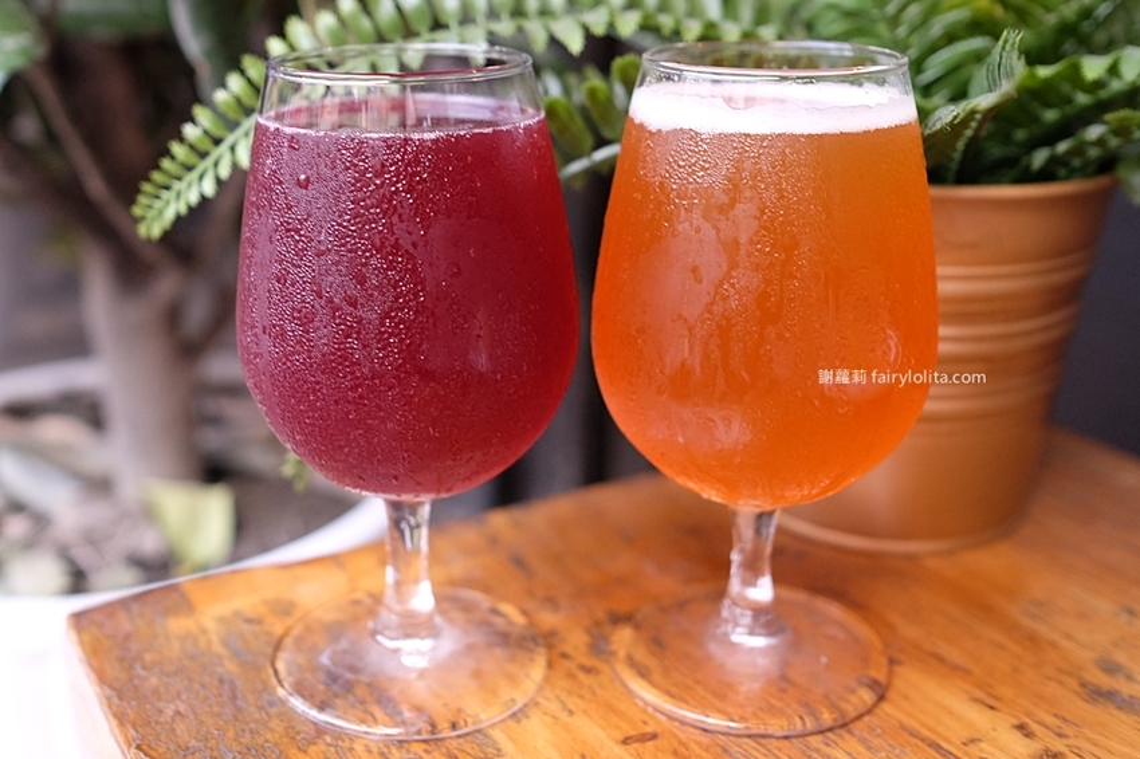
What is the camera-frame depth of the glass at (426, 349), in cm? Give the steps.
Opposite edges: (405, 42), (405, 740)
Physical size across the view ≈ 18.6 cm
Size in pixels = 740 − 42 = 698 px
Focal length ≈ 1110 px
Distance = focal length × physical size ÷ size in pixels = 1110 × 18.6 ÷ 698 = 29.6 cm
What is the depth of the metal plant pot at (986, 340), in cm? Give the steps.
Opposite edges: (1058, 182), (888, 552)
Physical size across the view ≈ 14.8 cm
Size in pixels = √((1058 − 888)² + (552 − 182)²) = 407 px
Distance = focal length × physical size ÷ size in pixels = 1110 × 14.8 ÷ 407 = 40.4 cm
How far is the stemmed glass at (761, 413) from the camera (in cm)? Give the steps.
Opposite edges: (761, 43), (761, 736)
Physical size across the view ≈ 18.4 cm
Size in pixels = 736 − 43 = 693 px
Distance = focal length × physical size ÷ size in pixels = 1110 × 18.4 ÷ 693 = 29.5 cm
